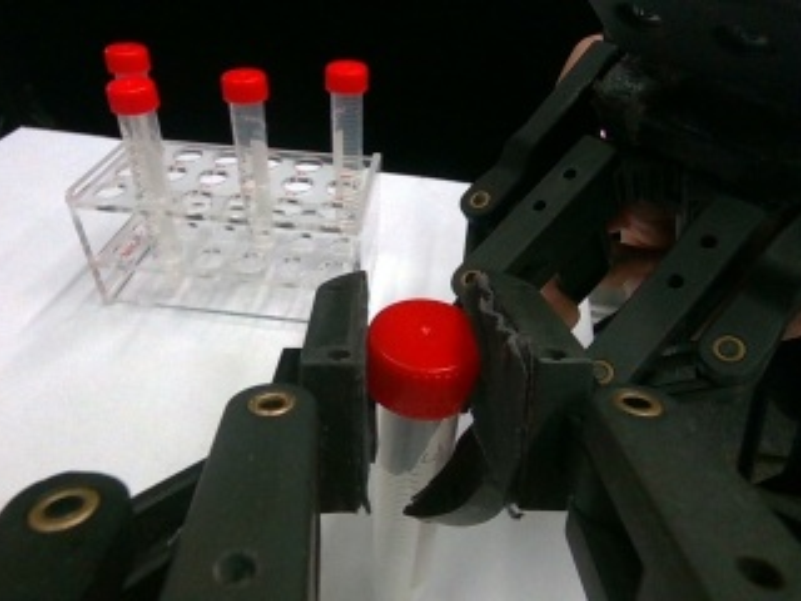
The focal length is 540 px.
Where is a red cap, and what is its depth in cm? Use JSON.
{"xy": [424, 364], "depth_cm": 8.0}
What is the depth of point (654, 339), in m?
0.100
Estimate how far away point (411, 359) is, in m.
0.081
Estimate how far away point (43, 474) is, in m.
0.233
